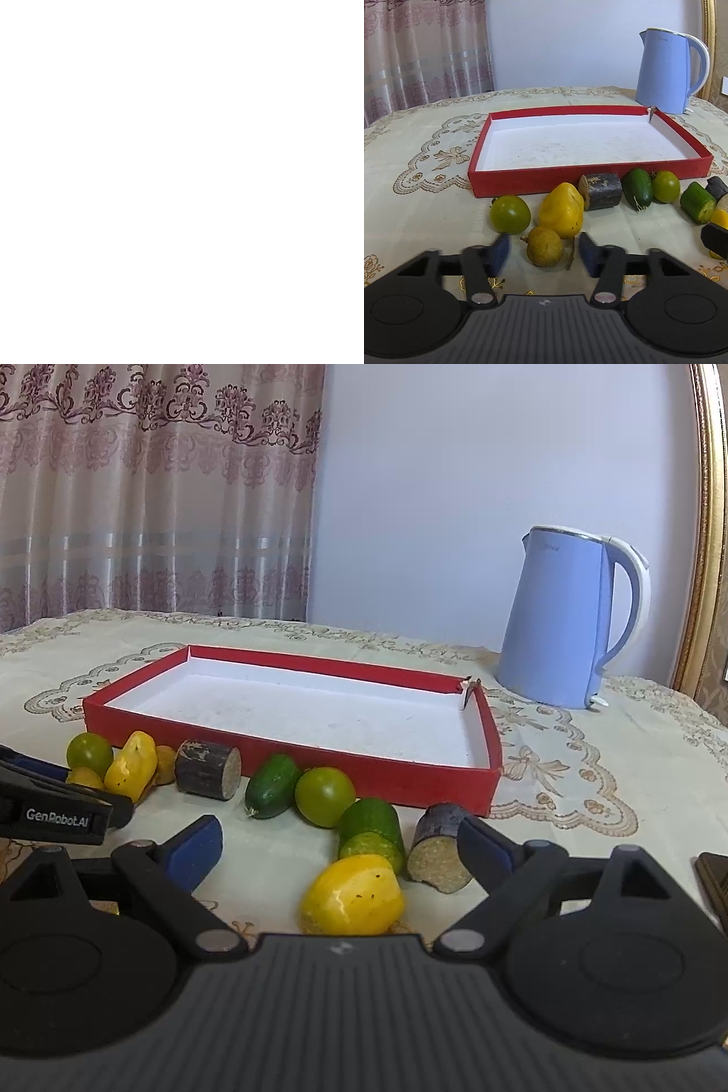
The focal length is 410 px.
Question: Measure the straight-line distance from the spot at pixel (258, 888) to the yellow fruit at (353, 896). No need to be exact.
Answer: A string stretched from the spot at pixel (258, 888) to the yellow fruit at (353, 896) would measure 6 cm.

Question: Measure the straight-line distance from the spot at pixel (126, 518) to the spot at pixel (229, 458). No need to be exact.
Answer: A string stretched from the spot at pixel (126, 518) to the spot at pixel (229, 458) would measure 39 cm.

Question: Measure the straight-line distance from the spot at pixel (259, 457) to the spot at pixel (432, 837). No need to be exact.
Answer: A string stretched from the spot at pixel (259, 457) to the spot at pixel (432, 837) would measure 140 cm.

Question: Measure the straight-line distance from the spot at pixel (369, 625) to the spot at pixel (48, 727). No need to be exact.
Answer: A string stretched from the spot at pixel (369, 625) to the spot at pixel (48, 727) would measure 122 cm.

